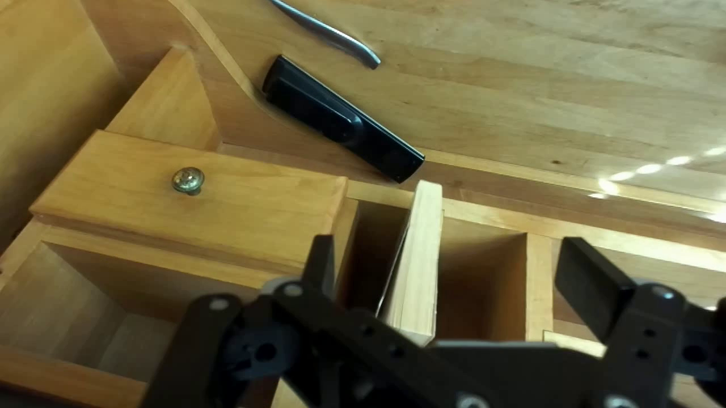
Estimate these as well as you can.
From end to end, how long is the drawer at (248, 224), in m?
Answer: 0.205m.
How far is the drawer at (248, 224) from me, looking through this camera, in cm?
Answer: 28.8cm.
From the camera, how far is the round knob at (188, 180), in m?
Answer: 0.286m.
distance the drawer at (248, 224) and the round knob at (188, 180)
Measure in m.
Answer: 0.051m.
